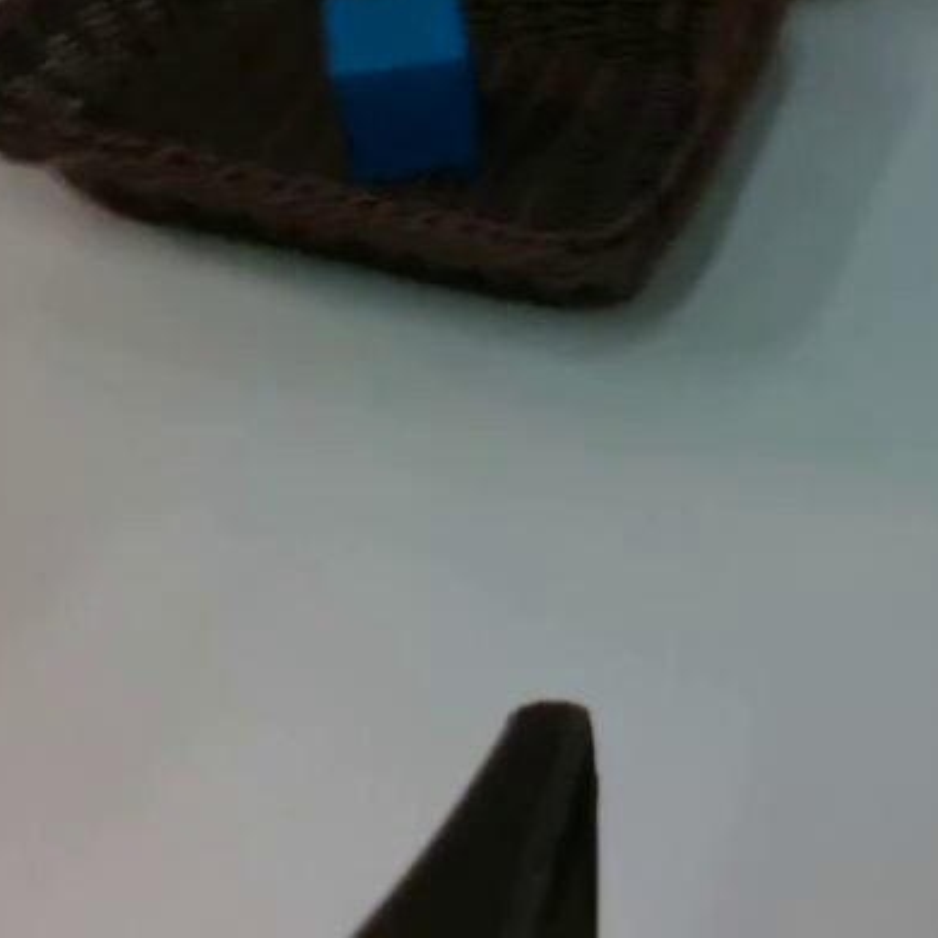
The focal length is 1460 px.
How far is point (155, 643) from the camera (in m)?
0.452
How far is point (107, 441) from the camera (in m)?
0.504
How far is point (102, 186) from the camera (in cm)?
55.2
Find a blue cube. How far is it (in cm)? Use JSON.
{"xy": [398, 42], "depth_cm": 53.2}
